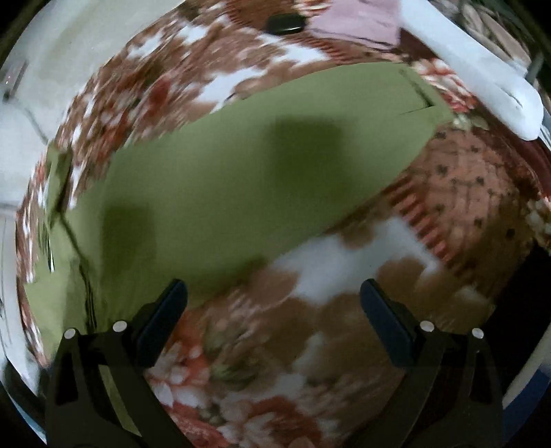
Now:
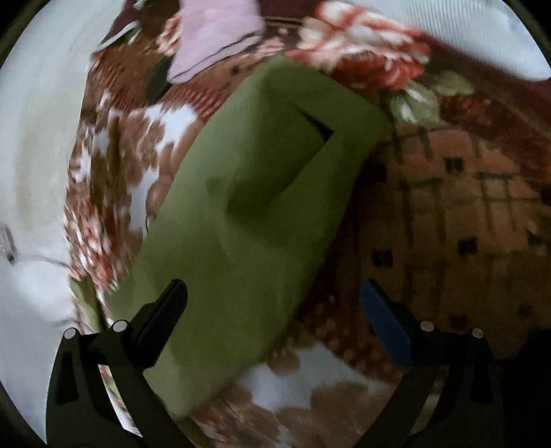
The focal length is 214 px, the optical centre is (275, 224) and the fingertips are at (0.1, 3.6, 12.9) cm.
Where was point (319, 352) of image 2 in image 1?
[394, 223]
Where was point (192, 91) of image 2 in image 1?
[324, 45]
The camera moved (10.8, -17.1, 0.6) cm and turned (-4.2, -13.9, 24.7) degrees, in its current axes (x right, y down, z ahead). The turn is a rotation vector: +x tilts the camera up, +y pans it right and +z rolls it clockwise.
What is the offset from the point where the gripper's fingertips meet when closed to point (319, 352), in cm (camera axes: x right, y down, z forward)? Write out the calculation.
In image 1: (394, 223)
Lens distortion: too large to triangulate
Depth by eye ≈ 14.5 cm
Right of the camera ≈ 3.5 cm
Down from the camera ≈ 10.1 cm
Offset = (right, down, depth) − fingertips = (3.5, 10.1, 14.5) − (0.1, 3.6, 12.9) = (3.4, 6.5, 1.6) cm
If I closed now, would that point be between the fingertips? no
